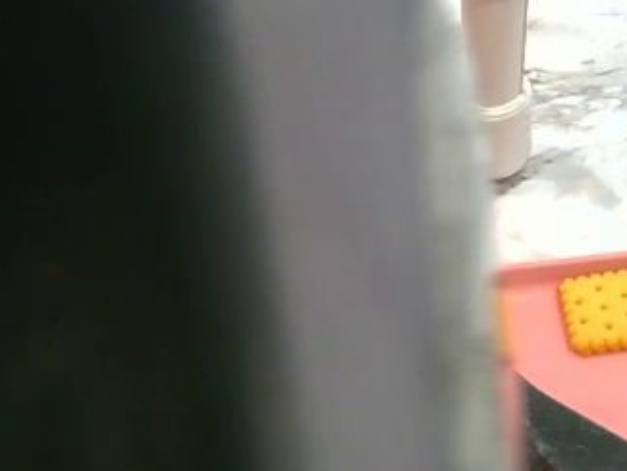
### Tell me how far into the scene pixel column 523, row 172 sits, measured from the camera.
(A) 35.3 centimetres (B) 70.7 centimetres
(A) 35.3 centimetres

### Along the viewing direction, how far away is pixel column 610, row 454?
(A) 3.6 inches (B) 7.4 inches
(A) 3.6 inches

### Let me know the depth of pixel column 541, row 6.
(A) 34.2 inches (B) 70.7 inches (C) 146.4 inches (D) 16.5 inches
(D) 16.5 inches

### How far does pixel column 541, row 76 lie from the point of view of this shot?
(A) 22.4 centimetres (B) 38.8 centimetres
(B) 38.8 centimetres

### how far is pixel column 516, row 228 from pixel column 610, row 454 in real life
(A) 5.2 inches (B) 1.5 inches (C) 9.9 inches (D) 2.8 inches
(C) 9.9 inches

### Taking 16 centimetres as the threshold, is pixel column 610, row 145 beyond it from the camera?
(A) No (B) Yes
(B) Yes

